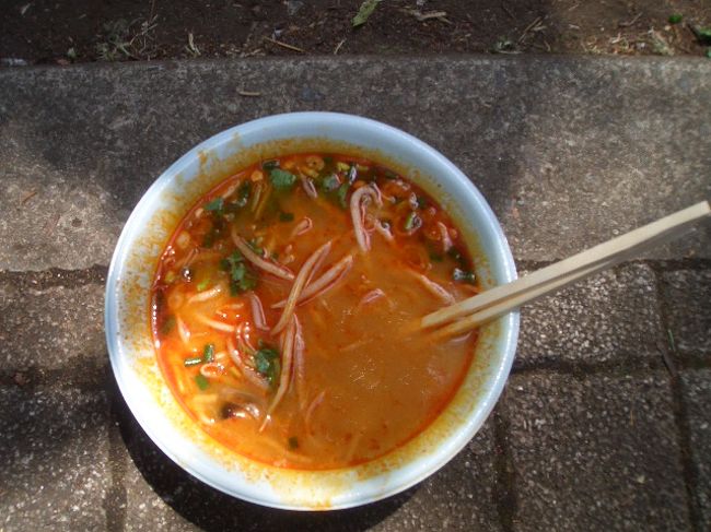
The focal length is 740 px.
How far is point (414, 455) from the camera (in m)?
0.319
